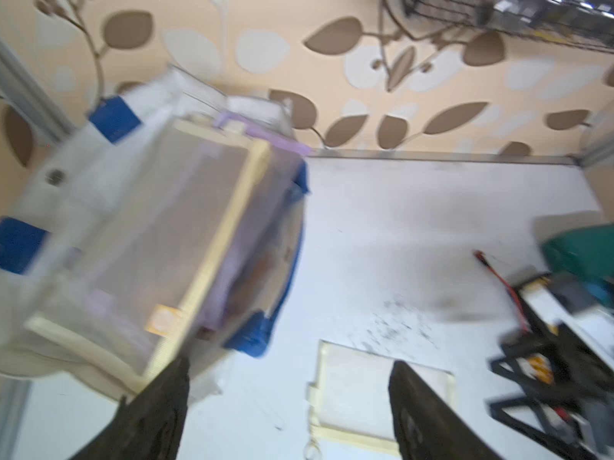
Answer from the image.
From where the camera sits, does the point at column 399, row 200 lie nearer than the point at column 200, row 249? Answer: No.
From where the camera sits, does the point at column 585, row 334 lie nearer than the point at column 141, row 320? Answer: No.
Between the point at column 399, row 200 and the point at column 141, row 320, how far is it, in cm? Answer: Around 49.1 cm.
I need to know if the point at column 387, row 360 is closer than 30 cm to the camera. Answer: No.
